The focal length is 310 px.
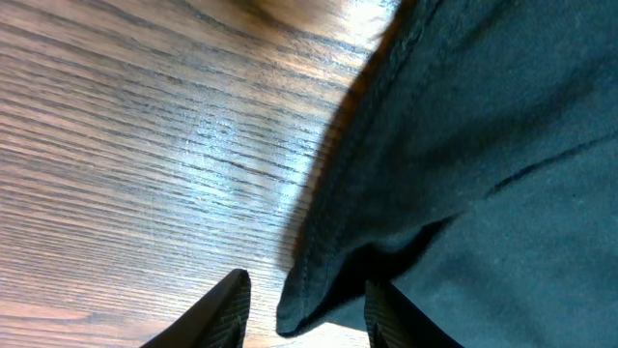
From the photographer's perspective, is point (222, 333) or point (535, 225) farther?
point (535, 225)

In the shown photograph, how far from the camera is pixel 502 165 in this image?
0.297ft

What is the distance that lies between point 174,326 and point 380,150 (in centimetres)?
6.7

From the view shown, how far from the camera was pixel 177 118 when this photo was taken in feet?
0.29

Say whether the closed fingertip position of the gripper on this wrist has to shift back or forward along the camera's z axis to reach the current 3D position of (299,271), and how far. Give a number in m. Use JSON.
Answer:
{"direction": "forward", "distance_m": 0.027}

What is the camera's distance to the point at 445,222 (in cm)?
10.7

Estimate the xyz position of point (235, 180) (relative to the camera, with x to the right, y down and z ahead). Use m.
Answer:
(-0.024, 0.002, 0.102)

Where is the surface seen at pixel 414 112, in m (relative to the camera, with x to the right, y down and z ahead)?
(0.029, -0.017, 0.086)

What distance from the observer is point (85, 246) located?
12.0cm

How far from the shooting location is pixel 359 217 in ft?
0.34

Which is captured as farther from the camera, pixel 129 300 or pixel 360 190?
pixel 129 300

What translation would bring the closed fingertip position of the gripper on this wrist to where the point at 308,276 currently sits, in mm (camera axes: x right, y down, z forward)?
(0, 5, 24)

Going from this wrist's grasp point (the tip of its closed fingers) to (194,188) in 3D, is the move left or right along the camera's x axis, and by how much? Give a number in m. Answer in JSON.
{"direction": "left", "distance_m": 0.037}

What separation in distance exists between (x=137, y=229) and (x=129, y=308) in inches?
2.30

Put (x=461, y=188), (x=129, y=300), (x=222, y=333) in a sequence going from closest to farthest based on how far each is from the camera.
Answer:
(x=222, y=333), (x=461, y=188), (x=129, y=300)

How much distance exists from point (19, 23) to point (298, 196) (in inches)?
3.30

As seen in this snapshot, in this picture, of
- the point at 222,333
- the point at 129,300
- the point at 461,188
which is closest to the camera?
the point at 222,333

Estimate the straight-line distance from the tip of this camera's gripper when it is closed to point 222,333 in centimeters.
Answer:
3.1

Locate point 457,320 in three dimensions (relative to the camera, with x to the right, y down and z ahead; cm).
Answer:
(6.9, 6.9, 14.7)

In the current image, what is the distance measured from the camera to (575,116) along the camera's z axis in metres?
0.08

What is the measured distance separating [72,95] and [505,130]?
0.12 meters

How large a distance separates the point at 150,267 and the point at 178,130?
70mm

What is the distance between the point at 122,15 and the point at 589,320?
0.749 ft

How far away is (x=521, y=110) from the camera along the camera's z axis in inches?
3.34

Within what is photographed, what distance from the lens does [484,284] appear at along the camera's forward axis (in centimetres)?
12.9

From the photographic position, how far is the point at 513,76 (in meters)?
0.08
